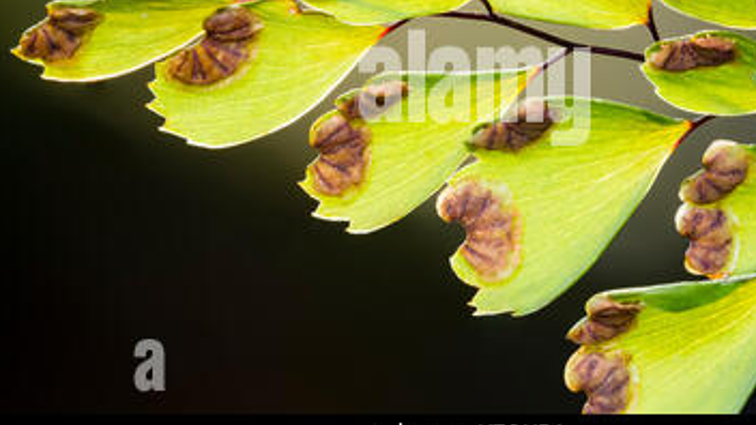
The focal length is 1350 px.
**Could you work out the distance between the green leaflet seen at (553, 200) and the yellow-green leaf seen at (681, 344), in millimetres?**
About 8 millimetres apart.

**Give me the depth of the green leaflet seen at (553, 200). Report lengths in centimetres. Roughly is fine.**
Depth: 6 centimetres.

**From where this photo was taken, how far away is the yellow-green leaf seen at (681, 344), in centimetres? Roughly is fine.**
It's about 6 centimetres away.

